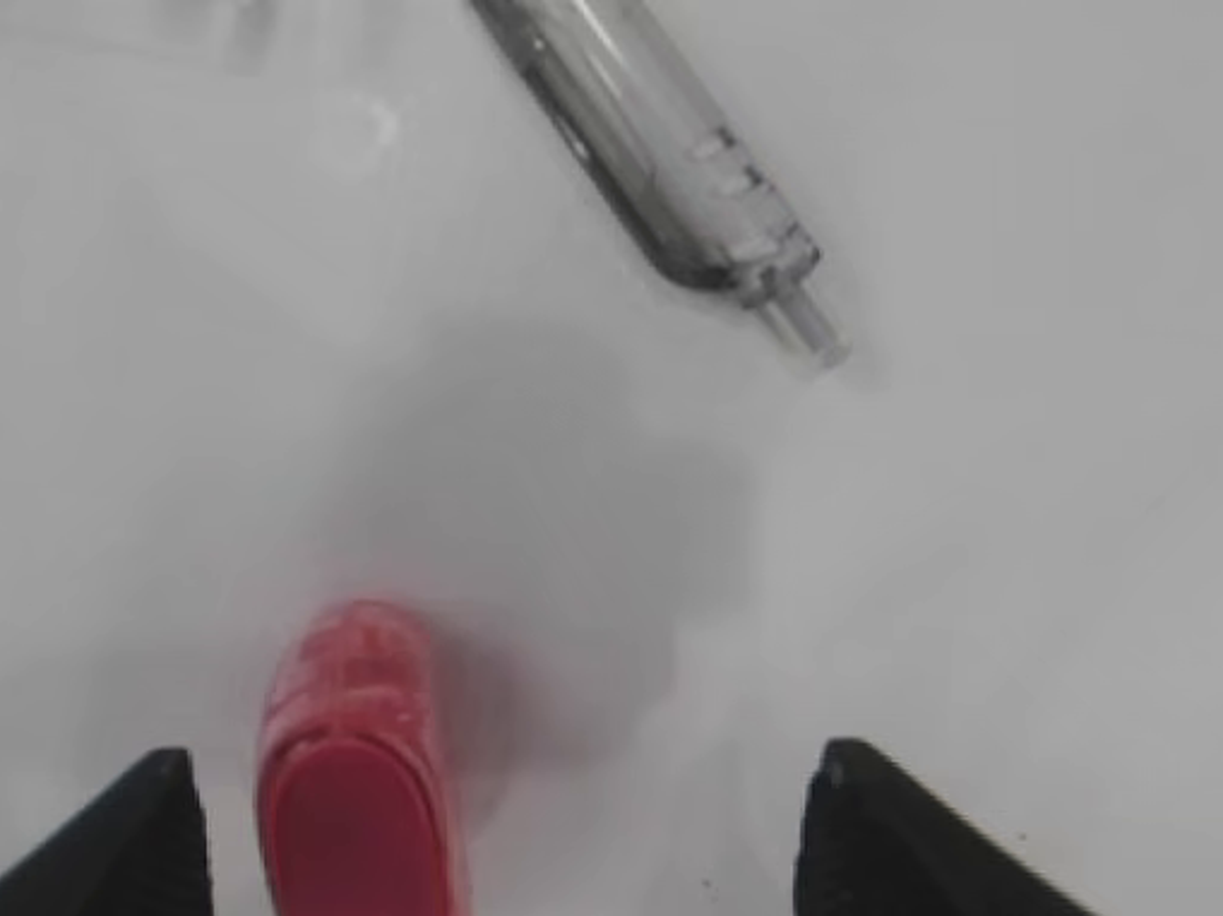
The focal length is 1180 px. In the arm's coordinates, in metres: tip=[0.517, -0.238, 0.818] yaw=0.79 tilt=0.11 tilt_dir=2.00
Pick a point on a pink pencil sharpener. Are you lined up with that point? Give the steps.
Pink pencil sharpener: at (364, 794)
Going straight down, the gripper lands at: (485, 654)
Offset right in the picture ≈ -0.014 m
Offset up in the picture ≈ 0.001 m
Picture right, in the arm's axes = (cos(yaw), sin(yaw)) = (cos(0.79), sin(0.79)) = (0.704, 0.710)
Picture up, in the arm's axes = (-sin(yaw), cos(yaw)) = (-0.710, 0.704)
Move = offset right × picture right + offset up × picture up = -0.014 × (0.704, 0.710) + 0.001 × (-0.710, 0.704) = (-0.011, -0.009) m
New position = tip + move = (0.517, -0.238) + (-0.011, -0.009) = (0.506, -0.247) m
Distance to move = √((-0.011)² + (-0.009)²) = 0.014 m
Lined up (within 0.02 m)? 0.014 < 0.02, so yes
